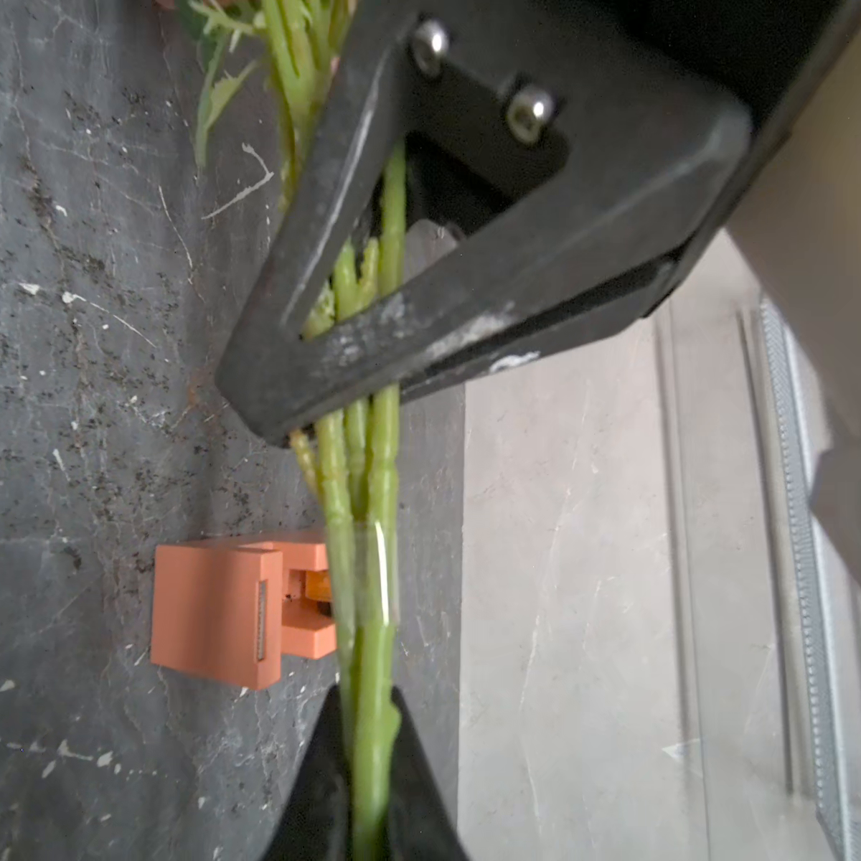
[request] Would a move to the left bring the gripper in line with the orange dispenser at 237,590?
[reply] Yes.
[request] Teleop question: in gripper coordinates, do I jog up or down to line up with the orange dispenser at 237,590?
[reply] Go down.
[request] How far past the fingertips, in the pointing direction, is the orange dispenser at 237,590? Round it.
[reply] 7 centimeters ahead.
